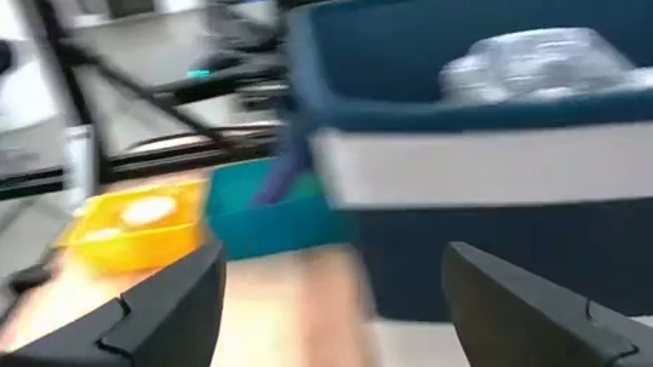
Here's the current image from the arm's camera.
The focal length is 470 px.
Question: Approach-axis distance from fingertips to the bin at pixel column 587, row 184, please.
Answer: Around 52 mm.

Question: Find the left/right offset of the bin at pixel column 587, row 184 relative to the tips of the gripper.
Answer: Right: 90 mm.

